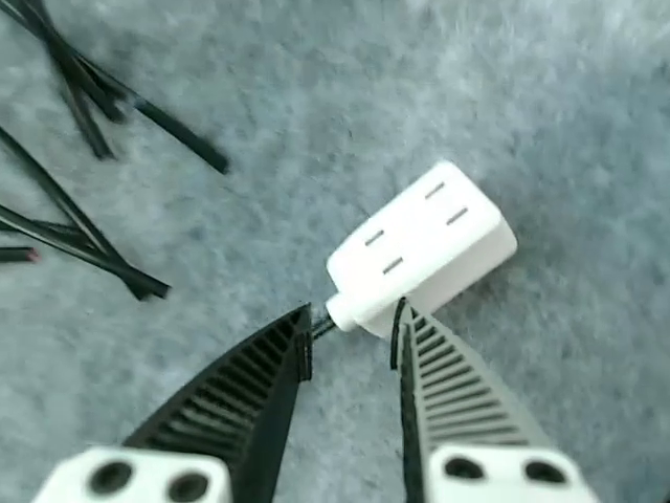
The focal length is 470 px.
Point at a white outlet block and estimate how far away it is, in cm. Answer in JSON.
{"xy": [441, 236], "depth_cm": 13.1}
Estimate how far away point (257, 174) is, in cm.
15.7
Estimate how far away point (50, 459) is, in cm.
18.0
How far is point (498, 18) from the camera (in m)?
0.141
